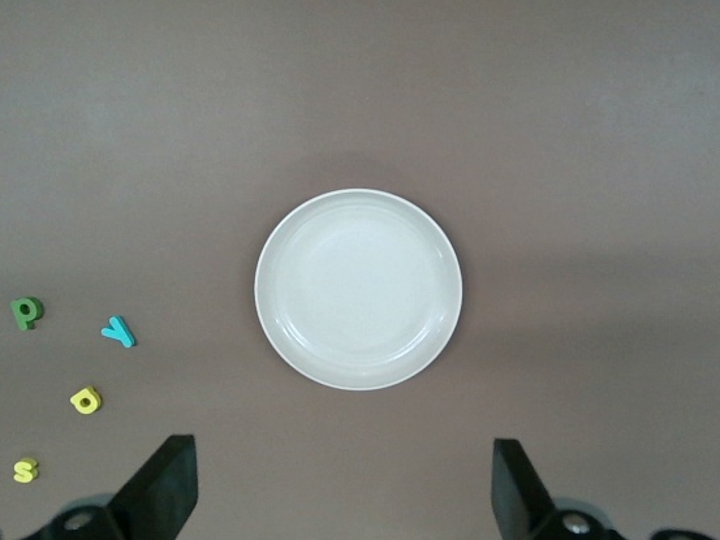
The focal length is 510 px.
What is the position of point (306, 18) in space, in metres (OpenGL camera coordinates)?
(-0.049, 0.231, -0.462)

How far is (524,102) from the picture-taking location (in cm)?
46.5

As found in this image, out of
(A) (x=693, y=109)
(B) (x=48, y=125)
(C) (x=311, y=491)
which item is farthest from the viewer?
(C) (x=311, y=491)

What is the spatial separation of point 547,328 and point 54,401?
0.524 metres

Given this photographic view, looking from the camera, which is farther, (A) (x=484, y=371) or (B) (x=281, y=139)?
(A) (x=484, y=371)

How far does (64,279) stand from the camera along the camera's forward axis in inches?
20.53

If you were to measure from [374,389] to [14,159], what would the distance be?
1.370ft

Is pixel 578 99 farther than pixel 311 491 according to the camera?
No

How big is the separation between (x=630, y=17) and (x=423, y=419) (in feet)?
1.436

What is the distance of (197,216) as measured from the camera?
19.78 inches

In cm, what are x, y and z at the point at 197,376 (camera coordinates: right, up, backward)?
(-17.0, -11.2, -53.4)

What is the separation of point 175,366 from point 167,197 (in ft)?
0.575

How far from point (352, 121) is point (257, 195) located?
11.7 centimetres

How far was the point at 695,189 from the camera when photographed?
47.1 centimetres

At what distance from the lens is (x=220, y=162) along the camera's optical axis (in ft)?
1.611

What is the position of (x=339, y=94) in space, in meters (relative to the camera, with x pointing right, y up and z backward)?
(-0.019, 0.165, -0.473)

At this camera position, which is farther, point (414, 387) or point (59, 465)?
point (59, 465)

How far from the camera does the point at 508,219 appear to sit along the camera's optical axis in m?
0.486

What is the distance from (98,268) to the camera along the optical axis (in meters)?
0.518

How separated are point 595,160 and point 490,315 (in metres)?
0.181

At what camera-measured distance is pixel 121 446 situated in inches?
21.81

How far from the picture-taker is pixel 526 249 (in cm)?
49.0

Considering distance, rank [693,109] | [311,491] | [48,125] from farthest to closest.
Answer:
[311,491], [48,125], [693,109]
